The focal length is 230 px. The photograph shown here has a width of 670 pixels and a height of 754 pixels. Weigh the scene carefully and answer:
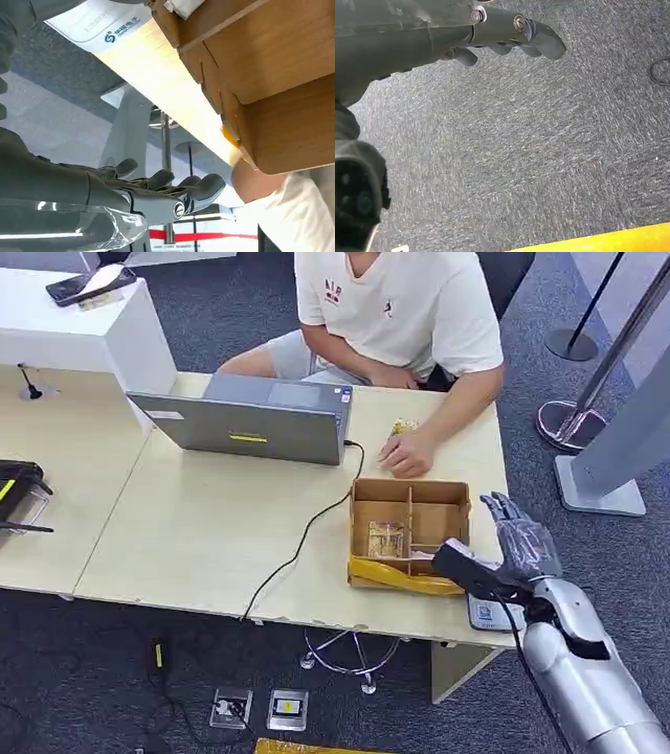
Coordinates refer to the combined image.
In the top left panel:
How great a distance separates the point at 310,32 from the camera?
0.147 metres

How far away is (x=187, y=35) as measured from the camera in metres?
0.124

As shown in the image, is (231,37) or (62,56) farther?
(62,56)

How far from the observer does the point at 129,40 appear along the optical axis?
0.746 ft

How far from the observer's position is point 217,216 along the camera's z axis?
450.0cm

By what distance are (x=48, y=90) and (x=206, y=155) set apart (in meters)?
1.728

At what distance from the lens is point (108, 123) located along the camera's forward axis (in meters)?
1.894

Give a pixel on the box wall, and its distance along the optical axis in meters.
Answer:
(301, 89), 0.174 meters

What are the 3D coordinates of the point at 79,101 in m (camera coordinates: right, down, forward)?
(-0.637, -0.176, 1.607)

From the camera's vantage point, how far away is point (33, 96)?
1527 mm

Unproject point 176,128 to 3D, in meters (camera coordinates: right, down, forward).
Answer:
(0.073, 0.021, 1.978)

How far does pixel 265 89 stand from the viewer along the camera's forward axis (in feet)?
0.597

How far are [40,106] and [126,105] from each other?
28.16 inches

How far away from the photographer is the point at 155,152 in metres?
2.452

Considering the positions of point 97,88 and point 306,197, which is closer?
point 306,197

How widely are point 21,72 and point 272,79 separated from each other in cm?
153.9

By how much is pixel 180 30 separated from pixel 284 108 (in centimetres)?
10.3

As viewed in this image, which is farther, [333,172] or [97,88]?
[97,88]
